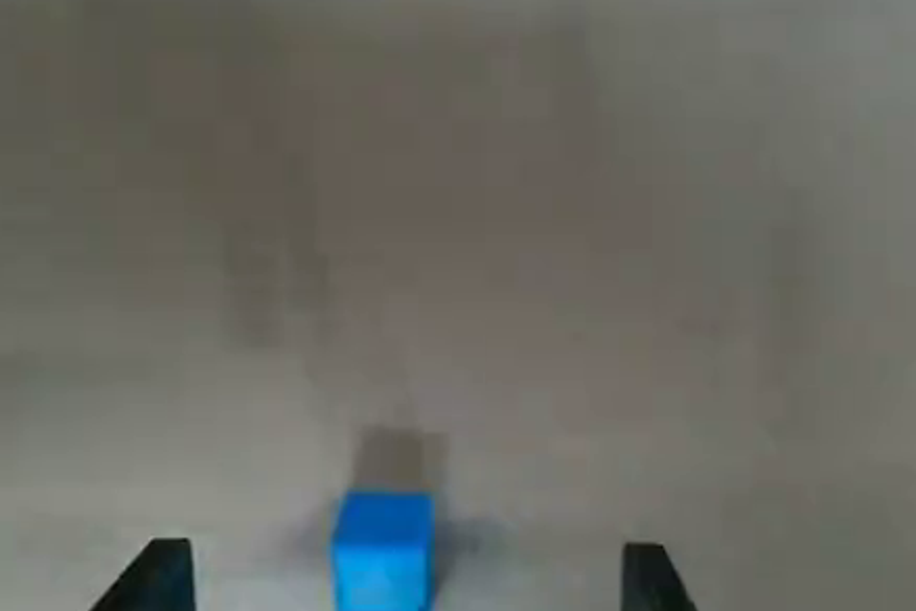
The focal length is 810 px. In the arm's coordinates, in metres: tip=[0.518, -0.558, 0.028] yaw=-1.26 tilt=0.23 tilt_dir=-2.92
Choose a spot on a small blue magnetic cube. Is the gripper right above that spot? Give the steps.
Small blue magnetic cube: at (383, 528)
Where the gripper would land: (424, 471)
Error right in the image: about -0.007 m
Error up in the image: about -0.006 m
Image right, in the arm's axes = (cos(yaw), sin(yaw)) = (cos(-1.26), sin(-1.26)) = (0.306, -0.952)
Image up, in the arm's axes = (-sin(yaw), cos(yaw)) = (0.952, 0.306)
Move = error right * image right + error up * image up = -0.007 * (0.306, -0.952) + (-0.006) * (0.952, 0.306) = (-0.008, 0.005) m
Target = tip + move = (0.518, -0.558) + (-0.008, 0.005) = (0.510, -0.553) m
Distance to move = sqrt((-0.008)^2 + 0.005^2) = 0.009 m
Lined up (within 0.02 m)? 0.009 < 0.02, so yes
